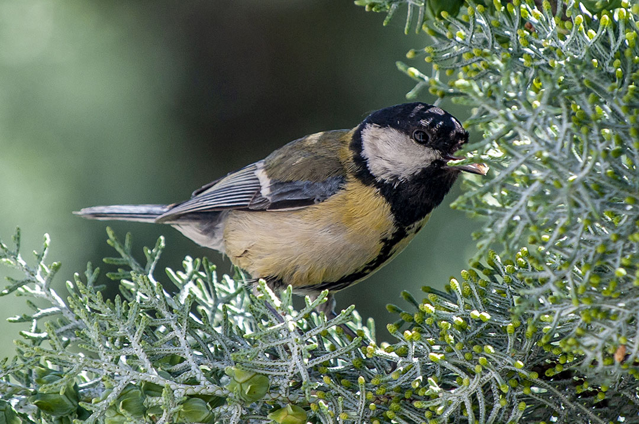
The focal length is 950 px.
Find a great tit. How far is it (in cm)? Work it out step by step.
Location: (321, 201)
Edge pixels: (81, 214), (484, 167)
Size in pixels = √((484 − 81)² + (214 − 167)²) = 406 px
Real size ≈ 13.2 cm
Distance from the camera = focal length × real size / size in pixels = 950 × 13.2 / 406 = 30.9 cm
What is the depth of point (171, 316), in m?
0.243
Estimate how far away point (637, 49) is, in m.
0.222
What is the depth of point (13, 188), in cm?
38.2
